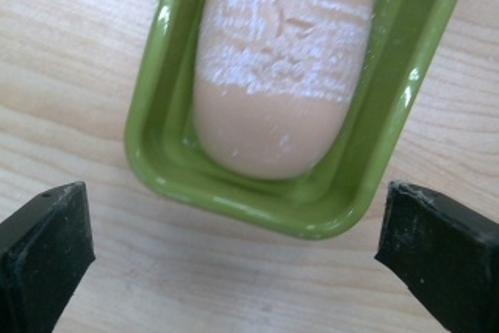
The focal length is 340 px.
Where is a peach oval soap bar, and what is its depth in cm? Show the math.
Pixel: (280, 50)
Endpoints: (194, 89), (352, 89)
Size in the image = 352 - 194 = 158 px
Real size ≈ 5.5 cm
Distance from the camera = focal length * real size / size in the image = 340 * 5.5 / 158 = 11.8 cm
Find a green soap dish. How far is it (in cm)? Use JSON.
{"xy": [310, 207], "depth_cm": 13.6}
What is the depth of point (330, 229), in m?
0.122
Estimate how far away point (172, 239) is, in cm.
16.6
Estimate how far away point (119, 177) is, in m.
0.159
